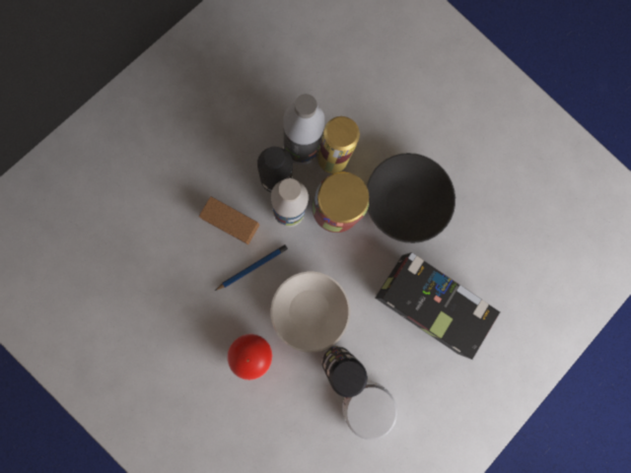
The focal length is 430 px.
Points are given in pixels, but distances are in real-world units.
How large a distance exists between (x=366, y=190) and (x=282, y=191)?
0.14m

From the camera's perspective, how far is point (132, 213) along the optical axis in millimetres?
728

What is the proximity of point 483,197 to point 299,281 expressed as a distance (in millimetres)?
364

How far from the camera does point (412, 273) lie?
0.69 m

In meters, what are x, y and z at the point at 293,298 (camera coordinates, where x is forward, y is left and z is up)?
(0.724, 0.037, -0.104)

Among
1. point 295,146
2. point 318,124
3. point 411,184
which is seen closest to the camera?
point 318,124

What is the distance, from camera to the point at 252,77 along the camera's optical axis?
771 mm

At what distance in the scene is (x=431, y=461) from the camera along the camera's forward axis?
0.71m

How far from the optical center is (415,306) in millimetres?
681

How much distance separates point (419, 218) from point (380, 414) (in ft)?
1.09

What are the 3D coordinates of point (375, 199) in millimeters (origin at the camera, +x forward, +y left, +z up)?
(745, -103, 64)

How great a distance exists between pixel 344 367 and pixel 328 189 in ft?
0.84

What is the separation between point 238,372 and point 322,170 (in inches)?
14.32

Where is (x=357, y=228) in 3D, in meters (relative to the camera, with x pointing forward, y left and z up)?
(0.751, -0.073, 0.015)

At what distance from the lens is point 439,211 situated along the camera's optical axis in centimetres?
74.3

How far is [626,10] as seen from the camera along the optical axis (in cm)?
162.1

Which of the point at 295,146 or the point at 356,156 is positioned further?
the point at 356,156

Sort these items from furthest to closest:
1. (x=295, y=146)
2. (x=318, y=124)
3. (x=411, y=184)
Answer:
(x=411, y=184), (x=295, y=146), (x=318, y=124)

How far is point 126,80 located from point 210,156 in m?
0.20

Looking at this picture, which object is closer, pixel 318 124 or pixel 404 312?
pixel 318 124

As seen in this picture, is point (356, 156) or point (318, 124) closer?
point (318, 124)

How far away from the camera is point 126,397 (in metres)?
0.69

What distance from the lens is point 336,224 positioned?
662 mm
